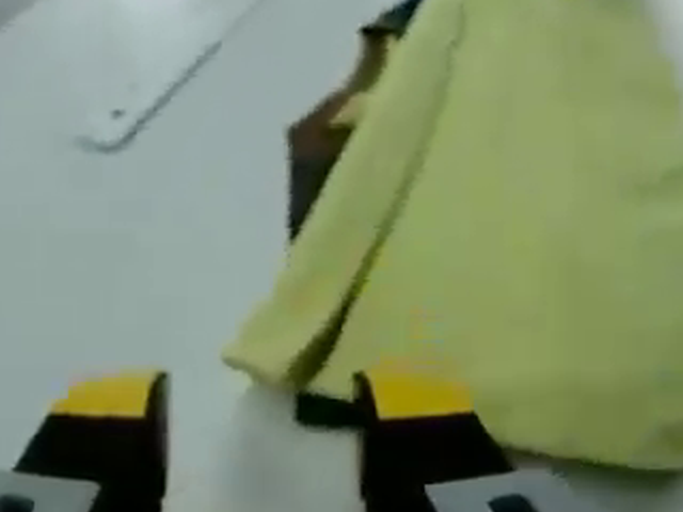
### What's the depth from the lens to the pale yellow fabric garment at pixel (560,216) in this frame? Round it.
Approximately 0.19 meters

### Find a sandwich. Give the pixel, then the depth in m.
Sandwich not visible

